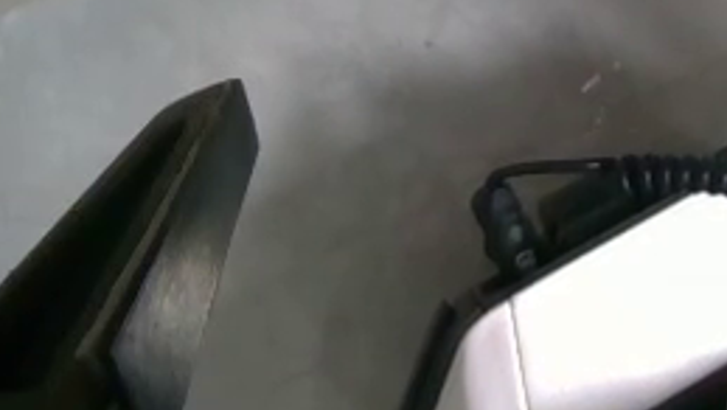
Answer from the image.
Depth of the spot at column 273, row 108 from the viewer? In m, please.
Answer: 0.679 m
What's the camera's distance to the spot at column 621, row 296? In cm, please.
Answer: 44.5 cm
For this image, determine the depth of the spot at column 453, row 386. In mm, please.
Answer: 453 mm
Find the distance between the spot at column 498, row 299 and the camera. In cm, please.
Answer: 45.1 cm
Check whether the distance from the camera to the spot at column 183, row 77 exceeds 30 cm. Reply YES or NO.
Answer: YES
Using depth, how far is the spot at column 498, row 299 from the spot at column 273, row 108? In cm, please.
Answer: 28.7 cm
